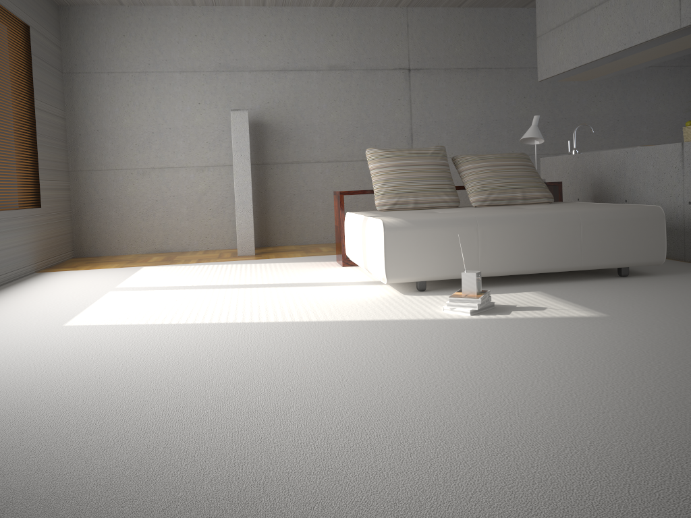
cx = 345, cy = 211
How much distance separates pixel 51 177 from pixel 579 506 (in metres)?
6.76

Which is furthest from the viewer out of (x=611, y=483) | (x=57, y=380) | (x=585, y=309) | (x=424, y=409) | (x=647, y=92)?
(x=647, y=92)

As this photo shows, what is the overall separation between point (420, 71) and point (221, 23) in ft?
8.90

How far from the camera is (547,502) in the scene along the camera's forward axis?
1.41m

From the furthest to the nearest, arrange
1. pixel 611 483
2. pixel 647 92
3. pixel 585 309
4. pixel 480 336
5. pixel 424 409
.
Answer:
pixel 647 92
pixel 585 309
pixel 480 336
pixel 424 409
pixel 611 483

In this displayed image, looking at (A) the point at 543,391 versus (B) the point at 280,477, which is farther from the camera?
(A) the point at 543,391

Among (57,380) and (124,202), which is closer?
(57,380)

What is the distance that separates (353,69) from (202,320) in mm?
5212

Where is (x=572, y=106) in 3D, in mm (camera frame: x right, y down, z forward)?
(3236, -1498, 8501)

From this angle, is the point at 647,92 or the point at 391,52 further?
the point at 647,92

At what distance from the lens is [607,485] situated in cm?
147

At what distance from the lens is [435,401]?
2.08 m

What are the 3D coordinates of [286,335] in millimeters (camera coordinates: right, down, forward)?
(-307, 647, 3104)

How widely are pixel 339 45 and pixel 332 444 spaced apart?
6827 millimetres

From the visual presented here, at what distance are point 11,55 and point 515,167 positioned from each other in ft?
17.7

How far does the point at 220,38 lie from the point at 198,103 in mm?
894

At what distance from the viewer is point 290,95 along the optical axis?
7867 millimetres

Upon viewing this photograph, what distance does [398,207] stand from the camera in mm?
5350

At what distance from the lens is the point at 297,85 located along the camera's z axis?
7881 mm

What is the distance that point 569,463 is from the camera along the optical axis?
1592 mm

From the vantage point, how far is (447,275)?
163 inches

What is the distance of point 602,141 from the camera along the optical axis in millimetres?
8597

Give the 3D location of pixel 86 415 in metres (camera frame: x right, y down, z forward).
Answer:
(-0.90, 0.72, 2.09)
